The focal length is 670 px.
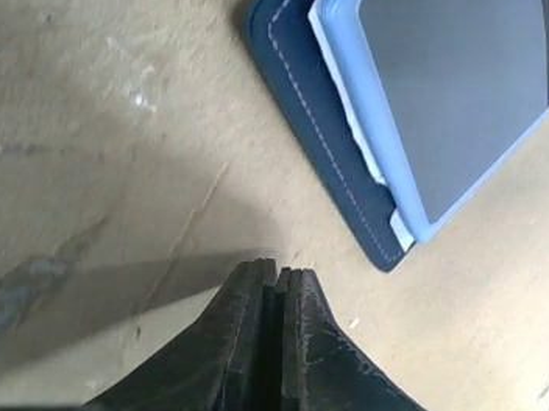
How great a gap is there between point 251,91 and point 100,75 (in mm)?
32

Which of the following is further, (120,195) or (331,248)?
(331,248)

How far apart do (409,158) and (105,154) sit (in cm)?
7.0

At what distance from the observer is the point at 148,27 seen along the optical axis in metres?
0.107

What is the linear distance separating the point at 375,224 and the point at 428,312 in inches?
2.98

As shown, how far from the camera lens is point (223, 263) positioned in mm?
150

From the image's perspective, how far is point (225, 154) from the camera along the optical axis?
0.133m

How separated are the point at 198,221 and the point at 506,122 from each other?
0.088m

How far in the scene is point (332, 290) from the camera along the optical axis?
18.5cm

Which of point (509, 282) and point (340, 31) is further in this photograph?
point (509, 282)

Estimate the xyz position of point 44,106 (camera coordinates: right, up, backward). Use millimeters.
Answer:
(-35, 15, -104)

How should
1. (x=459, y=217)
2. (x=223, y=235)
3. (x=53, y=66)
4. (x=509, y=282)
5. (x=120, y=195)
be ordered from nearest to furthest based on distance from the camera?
(x=53, y=66) → (x=120, y=195) → (x=223, y=235) → (x=459, y=217) → (x=509, y=282)

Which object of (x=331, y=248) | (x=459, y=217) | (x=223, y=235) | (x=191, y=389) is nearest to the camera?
(x=191, y=389)

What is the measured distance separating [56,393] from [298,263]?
2.45 inches

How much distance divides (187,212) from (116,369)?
0.039 m

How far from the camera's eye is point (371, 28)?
12.0cm

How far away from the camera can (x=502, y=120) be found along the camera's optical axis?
17.1cm

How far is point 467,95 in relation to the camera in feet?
0.503

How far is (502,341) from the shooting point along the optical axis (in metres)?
0.302

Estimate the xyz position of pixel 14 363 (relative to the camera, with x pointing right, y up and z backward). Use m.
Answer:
(-0.048, -0.029, -0.128)

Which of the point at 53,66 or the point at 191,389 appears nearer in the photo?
the point at 191,389

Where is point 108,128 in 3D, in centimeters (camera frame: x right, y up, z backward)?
(-2.7, 1.3, -11.3)

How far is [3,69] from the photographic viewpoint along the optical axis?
0.317ft
